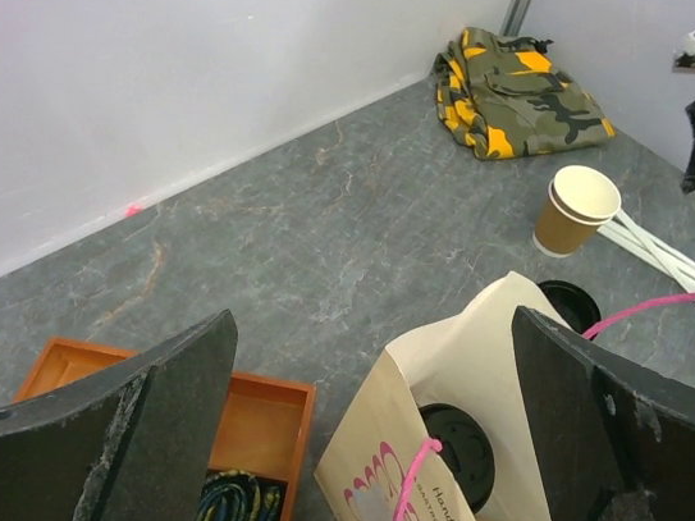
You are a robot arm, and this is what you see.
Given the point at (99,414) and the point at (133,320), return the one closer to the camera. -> The point at (99,414).
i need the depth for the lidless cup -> 596 millimeters.
